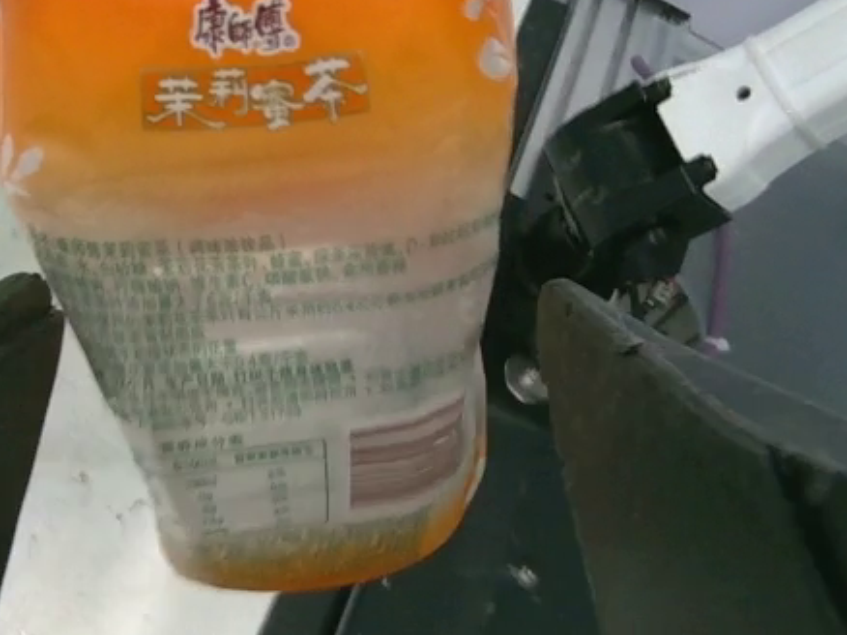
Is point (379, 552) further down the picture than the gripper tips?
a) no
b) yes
b
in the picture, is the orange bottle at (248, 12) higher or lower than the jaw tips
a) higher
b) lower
a
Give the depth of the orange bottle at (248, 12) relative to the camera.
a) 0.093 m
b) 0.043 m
a
